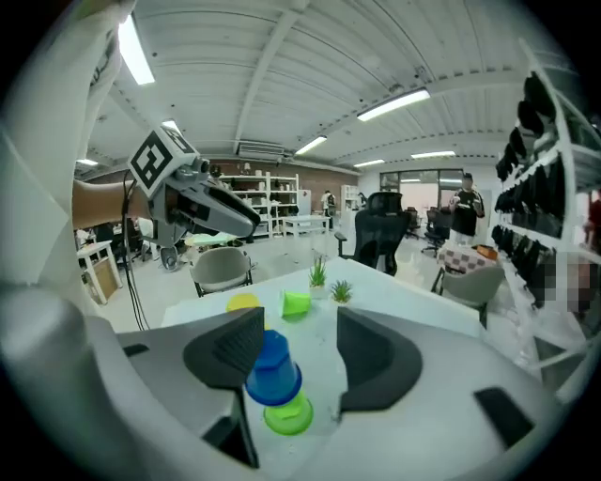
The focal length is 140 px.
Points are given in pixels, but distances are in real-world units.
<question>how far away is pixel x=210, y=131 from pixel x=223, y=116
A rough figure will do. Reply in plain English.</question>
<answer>It comes to 0.7 meters.</answer>
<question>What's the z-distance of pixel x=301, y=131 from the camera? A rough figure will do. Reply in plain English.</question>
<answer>Maybe 3.0 meters.</answer>
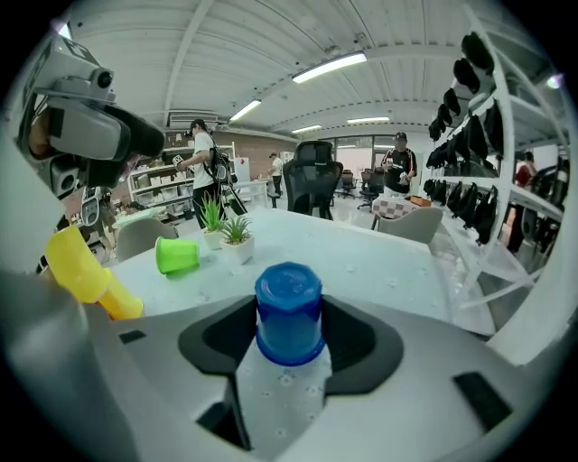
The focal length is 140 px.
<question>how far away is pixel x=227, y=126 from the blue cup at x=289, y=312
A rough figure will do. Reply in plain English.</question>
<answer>It comes to 5.1 meters.</answer>
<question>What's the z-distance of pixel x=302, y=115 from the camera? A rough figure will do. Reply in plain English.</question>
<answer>Maybe 3.7 meters.</answer>
